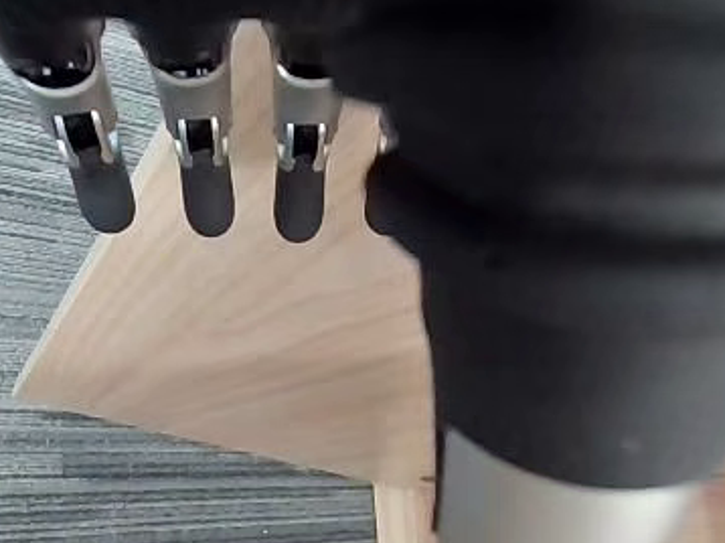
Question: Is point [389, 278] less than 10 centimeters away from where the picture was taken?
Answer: No.

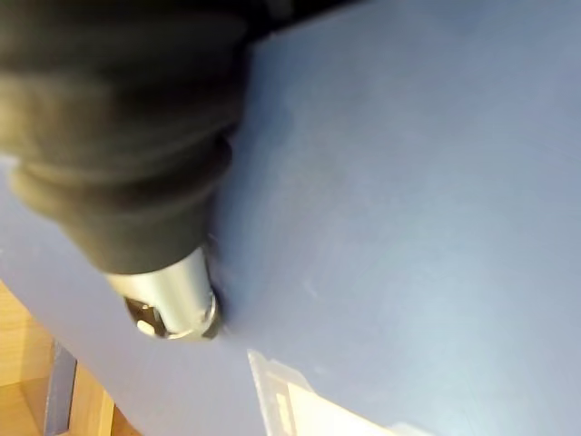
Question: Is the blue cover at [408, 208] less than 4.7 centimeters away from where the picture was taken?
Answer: No.

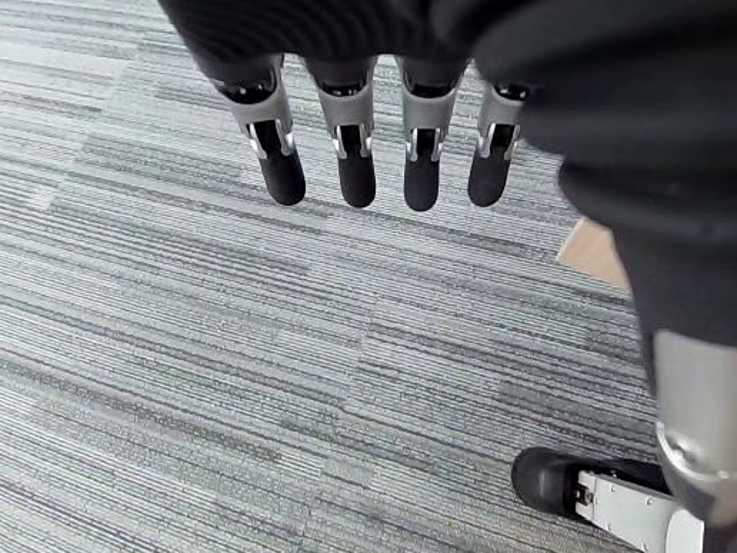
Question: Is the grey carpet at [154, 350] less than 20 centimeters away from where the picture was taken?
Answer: No.

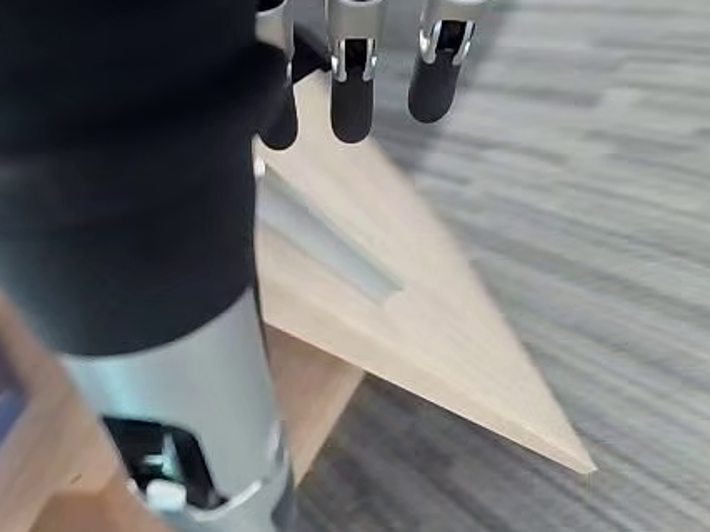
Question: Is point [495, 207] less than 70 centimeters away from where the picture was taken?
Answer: No.

